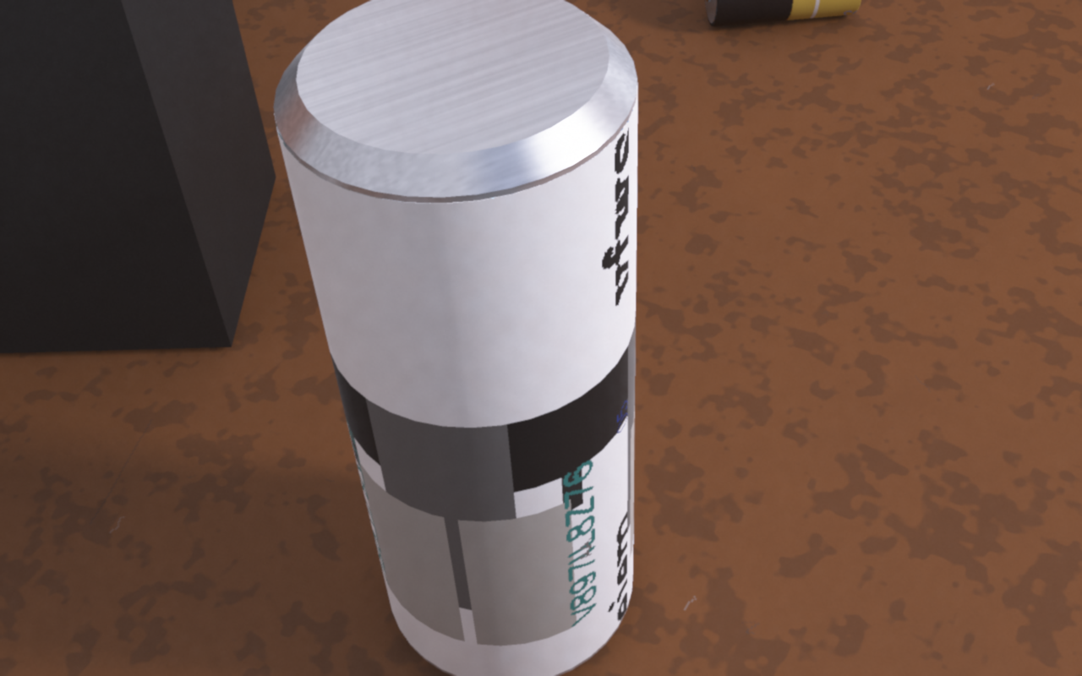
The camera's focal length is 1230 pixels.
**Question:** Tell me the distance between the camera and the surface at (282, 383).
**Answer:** 12.6 inches.

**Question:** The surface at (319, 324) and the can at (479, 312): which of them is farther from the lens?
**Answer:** The surface at (319, 324).

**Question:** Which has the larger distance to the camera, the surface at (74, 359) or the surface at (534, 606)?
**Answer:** The surface at (74, 359).

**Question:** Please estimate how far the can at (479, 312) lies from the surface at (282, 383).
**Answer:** 6.1 inches.

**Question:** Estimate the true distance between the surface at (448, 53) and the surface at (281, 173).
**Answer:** 8.5 inches.

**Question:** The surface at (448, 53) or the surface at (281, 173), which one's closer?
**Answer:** The surface at (448, 53).

